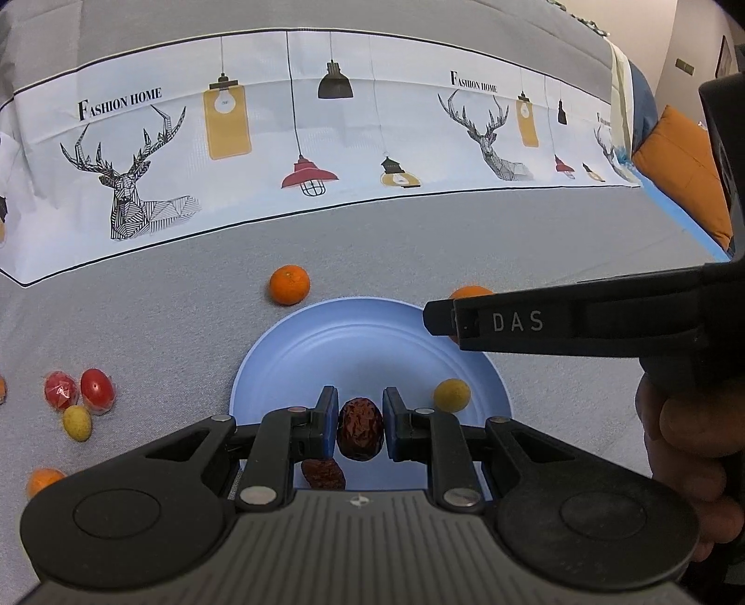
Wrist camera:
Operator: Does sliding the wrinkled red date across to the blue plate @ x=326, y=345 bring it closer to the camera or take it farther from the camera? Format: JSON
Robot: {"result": "farther"}
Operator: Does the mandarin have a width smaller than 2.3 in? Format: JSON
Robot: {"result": true}
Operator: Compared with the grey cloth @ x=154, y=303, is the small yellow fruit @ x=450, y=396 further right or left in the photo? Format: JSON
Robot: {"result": "right"}
